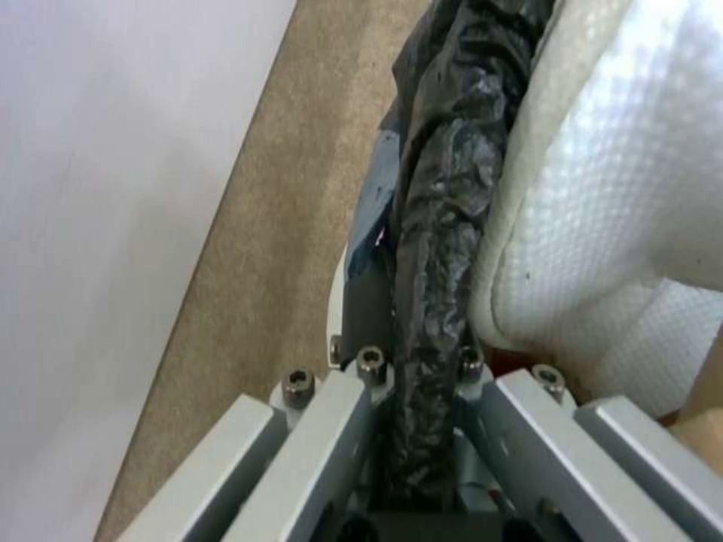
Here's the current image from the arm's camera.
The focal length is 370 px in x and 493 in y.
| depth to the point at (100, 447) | 371 mm |
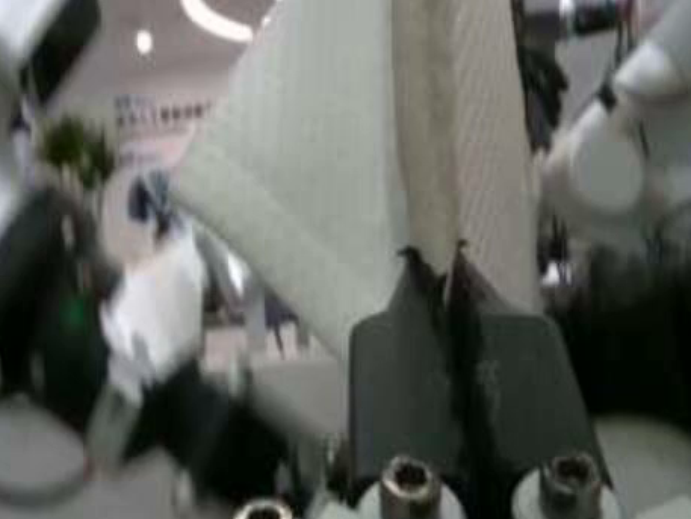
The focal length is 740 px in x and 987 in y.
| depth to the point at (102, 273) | 262 mm |
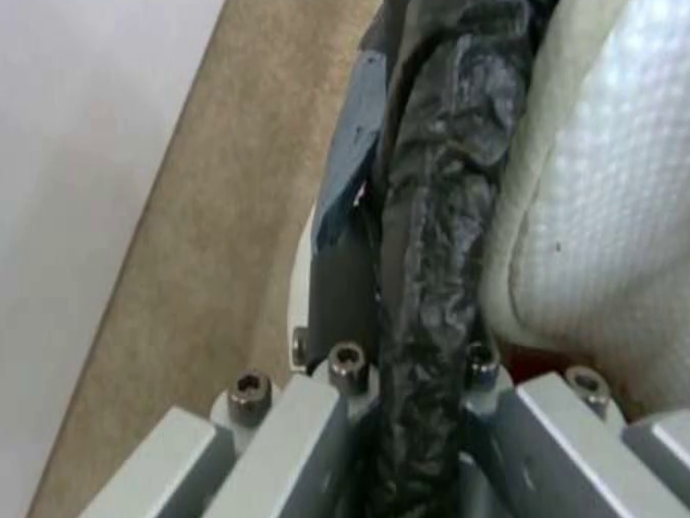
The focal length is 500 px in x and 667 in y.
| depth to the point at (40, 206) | 347 mm |
